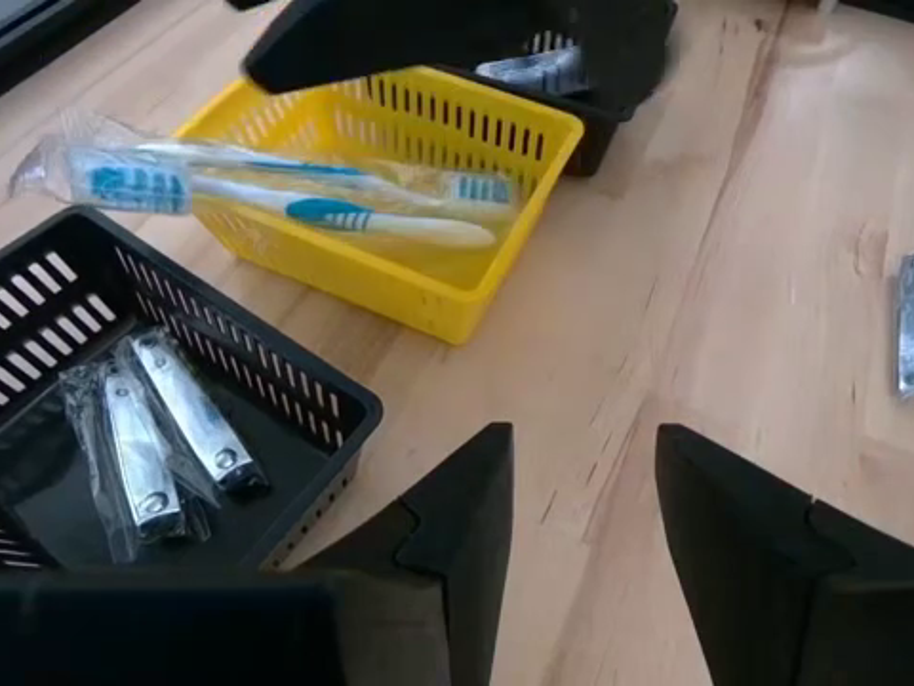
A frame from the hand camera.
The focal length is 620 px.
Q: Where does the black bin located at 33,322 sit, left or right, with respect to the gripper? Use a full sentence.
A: With respect to the fingers, the black bin located at 33,322 is located on the left.
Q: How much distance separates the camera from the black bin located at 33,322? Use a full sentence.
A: The z-distance from the camera to the black bin located at 33,322 is 23.1 centimetres.
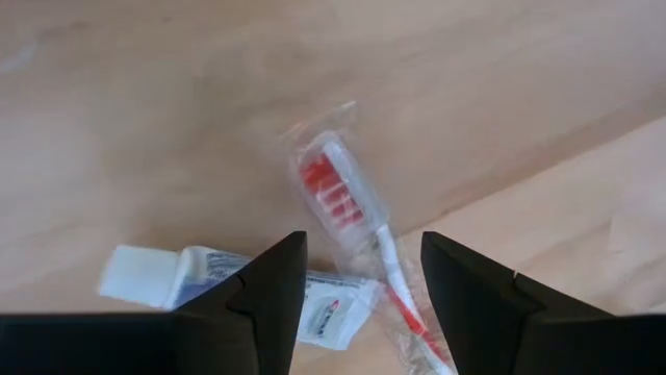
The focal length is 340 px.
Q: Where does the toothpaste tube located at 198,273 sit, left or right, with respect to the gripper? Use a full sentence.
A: With respect to the fingers, the toothpaste tube located at 198,273 is located on the left.
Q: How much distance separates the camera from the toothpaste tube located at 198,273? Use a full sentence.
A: The z-distance from the camera to the toothpaste tube located at 198,273 is 9.8 centimetres.
